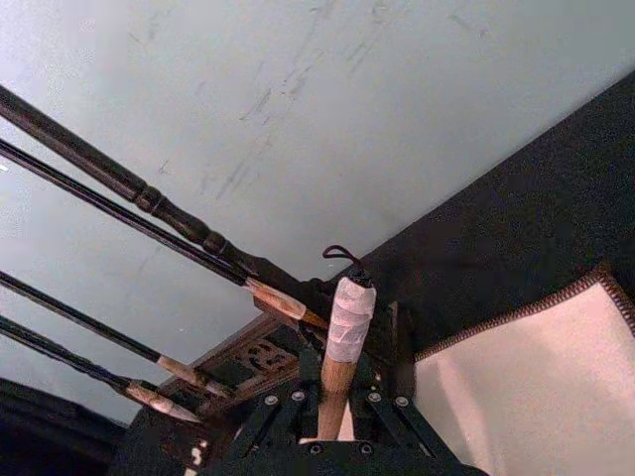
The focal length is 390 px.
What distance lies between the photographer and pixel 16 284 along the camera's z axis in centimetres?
26.3

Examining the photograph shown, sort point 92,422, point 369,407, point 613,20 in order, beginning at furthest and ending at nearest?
point 92,422, point 613,20, point 369,407

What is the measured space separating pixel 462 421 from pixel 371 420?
116 mm

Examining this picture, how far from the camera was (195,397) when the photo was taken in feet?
1.20

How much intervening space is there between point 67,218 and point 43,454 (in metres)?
0.70

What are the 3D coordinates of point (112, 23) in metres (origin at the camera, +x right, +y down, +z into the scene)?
(-0.156, -0.166, 0.299)

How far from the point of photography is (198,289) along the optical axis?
52.4cm

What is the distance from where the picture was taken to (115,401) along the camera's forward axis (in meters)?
0.85

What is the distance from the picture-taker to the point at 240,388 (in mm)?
330

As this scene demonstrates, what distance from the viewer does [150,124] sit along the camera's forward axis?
357 mm

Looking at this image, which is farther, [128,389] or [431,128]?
[128,389]

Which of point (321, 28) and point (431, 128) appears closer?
point (321, 28)

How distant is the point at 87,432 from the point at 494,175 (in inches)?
40.21

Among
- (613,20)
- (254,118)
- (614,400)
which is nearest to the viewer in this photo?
(614,400)

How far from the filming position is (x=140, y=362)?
70.6 centimetres

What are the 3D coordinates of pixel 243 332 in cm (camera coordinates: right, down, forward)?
(-5.0, 6.6, 27.2)

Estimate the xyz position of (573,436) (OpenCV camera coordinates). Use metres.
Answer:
(0.115, 0.088, 0.172)

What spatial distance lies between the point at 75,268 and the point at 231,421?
1.009ft

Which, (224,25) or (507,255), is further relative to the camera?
(224,25)

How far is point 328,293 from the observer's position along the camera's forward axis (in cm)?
24.9

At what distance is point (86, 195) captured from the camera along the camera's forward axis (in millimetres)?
188

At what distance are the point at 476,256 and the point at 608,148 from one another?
0.343 ft

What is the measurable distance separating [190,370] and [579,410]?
256 mm
